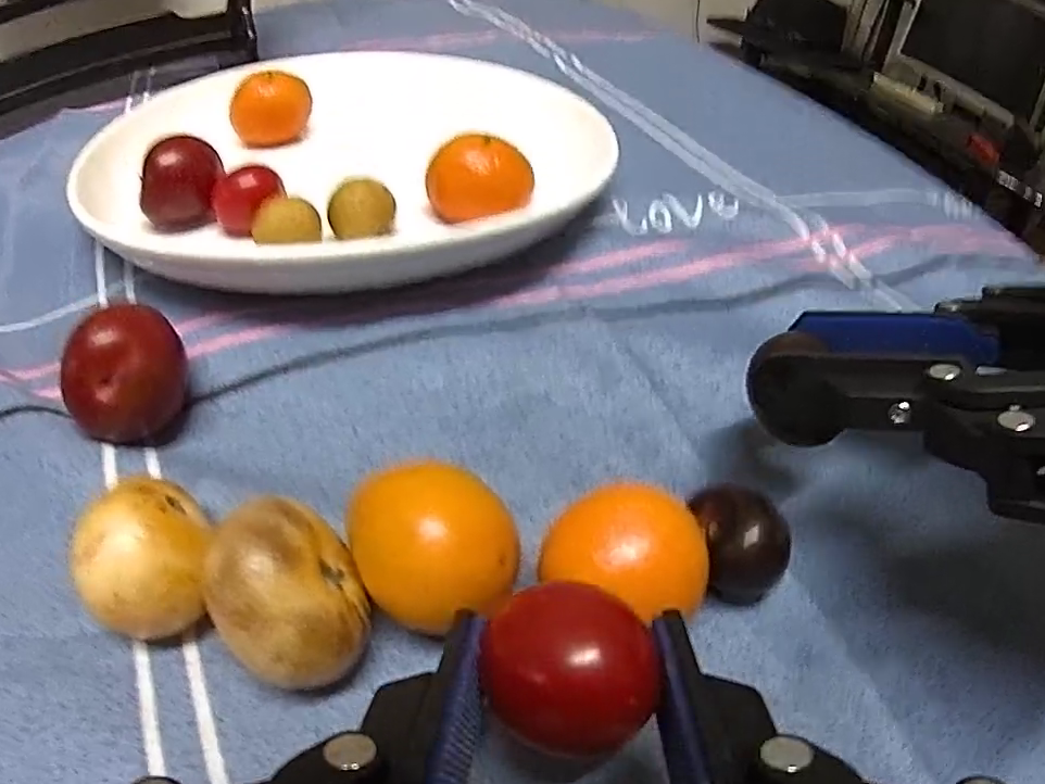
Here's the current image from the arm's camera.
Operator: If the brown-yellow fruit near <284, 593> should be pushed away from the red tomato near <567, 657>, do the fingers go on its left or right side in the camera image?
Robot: Right
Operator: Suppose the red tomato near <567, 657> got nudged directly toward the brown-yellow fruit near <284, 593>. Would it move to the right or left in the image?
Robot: Left
